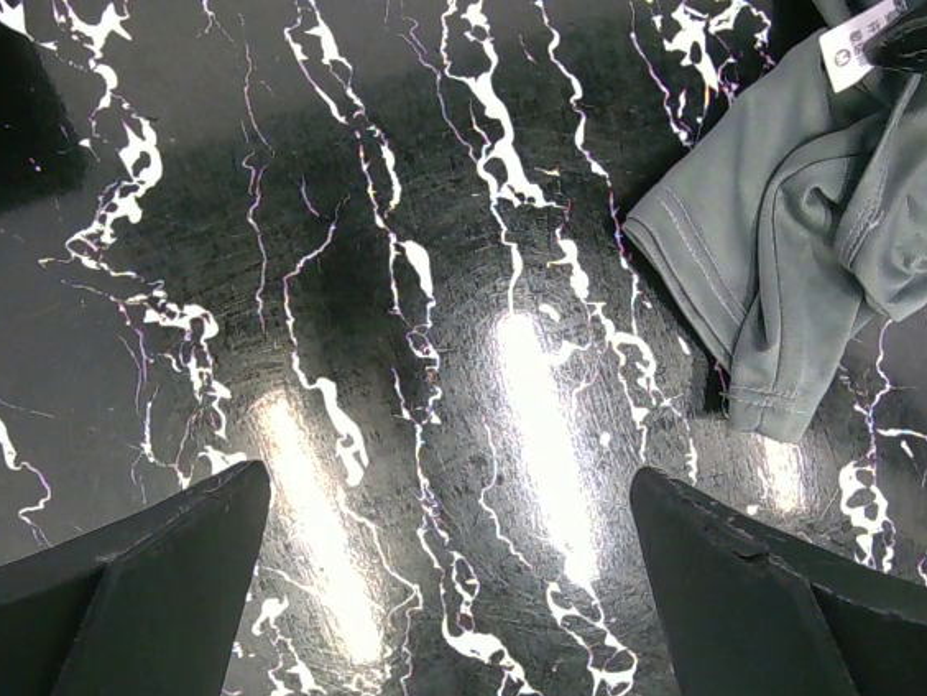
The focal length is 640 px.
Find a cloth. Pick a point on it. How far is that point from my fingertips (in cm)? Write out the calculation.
Where the fingertips would meet: pixel (449, 484), depth ≈ 14.9 cm
Cloth: pixel (819, 214), depth ≈ 28.6 cm
Forward = object depth - fingertip depth = 28.6 - 14.9 = 13.7 cm
Right of the fingertips ≈ 16.5 cm
Down from the fingertips ≈ -10.3 cm
Distance = √(forward² + right² + down²) = √(13.7² + 16.5² + (-10.3)²) = 23.8 cm
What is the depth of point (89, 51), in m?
0.259
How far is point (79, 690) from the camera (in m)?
0.076
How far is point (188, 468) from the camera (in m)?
0.291
